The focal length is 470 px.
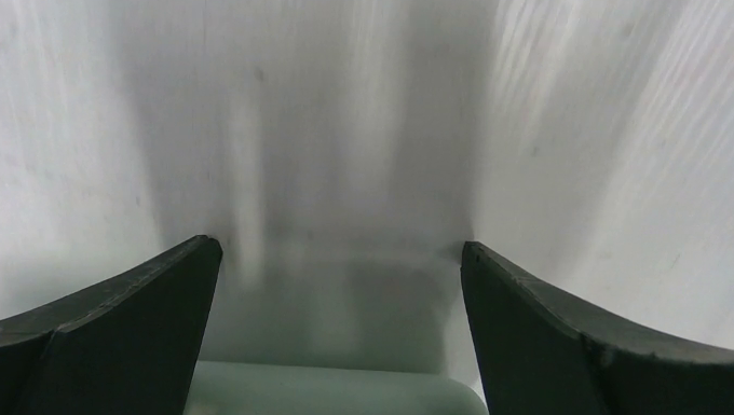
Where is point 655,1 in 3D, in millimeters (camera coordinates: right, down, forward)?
(69, -49, 111)

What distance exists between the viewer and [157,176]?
136 millimetres

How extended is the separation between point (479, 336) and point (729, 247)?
94 millimetres

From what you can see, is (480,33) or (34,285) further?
(34,285)

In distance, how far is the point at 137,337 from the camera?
9.6 cm

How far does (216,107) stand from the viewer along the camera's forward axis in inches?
4.91

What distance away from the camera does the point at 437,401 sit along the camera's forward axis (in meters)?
0.152

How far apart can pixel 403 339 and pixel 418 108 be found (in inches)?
3.60

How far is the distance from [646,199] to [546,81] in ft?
0.174

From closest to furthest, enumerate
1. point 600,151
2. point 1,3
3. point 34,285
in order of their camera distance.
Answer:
point 1,3, point 600,151, point 34,285

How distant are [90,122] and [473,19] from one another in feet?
0.348

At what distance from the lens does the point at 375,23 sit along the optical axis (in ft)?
0.372

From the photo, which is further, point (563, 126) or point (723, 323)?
point (723, 323)

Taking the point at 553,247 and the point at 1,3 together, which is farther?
the point at 553,247

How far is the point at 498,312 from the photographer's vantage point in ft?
0.364

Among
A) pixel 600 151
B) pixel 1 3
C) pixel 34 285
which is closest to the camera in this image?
pixel 1 3

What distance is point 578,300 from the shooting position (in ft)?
0.319

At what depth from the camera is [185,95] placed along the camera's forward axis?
12.2cm

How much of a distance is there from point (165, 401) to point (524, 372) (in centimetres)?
8.2

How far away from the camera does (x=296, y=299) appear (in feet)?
0.540

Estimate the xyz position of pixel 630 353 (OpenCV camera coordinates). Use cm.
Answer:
(3.5, 1.9, 6.3)

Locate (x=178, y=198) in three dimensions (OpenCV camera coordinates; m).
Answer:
(-0.058, -0.003, 0.141)
